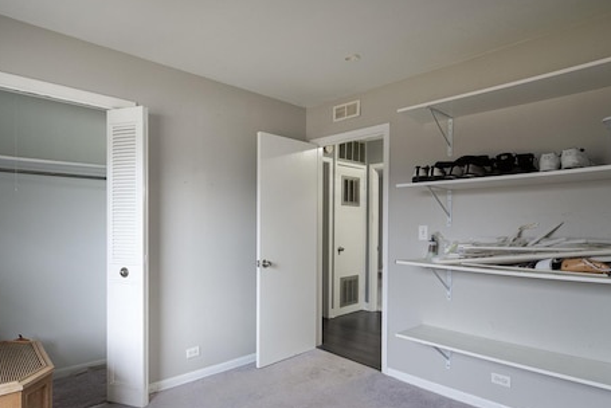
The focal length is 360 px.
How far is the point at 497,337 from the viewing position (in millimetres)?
2632

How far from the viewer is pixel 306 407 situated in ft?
8.16

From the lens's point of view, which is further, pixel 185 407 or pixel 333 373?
pixel 333 373

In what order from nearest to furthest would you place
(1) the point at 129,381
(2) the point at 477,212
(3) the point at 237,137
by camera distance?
1. (1) the point at 129,381
2. (2) the point at 477,212
3. (3) the point at 237,137

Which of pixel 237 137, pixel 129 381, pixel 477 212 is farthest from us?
pixel 237 137

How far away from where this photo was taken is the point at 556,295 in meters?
2.45

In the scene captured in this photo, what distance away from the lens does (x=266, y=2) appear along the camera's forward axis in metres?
2.07

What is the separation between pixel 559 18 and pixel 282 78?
1.83m

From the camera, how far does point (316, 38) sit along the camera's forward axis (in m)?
2.49

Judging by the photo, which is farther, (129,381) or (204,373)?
(204,373)

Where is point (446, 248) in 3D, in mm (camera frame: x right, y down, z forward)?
(1031, 350, 2854)

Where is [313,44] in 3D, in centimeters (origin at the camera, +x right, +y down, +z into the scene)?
(3, -108, 258)

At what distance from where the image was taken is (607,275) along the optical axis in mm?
2012

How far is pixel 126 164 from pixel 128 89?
0.58 m

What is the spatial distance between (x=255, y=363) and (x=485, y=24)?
10.2 ft

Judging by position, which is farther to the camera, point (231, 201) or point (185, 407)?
point (231, 201)

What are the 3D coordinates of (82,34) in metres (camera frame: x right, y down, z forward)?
(-1.48, -1.11, 2.28)

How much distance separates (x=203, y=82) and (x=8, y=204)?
74.4 inches

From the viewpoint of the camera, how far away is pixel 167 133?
2.79 metres

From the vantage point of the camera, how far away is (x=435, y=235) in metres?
2.95

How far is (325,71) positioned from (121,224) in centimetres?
199

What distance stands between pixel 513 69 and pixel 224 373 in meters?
3.17

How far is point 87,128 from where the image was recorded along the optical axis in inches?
125
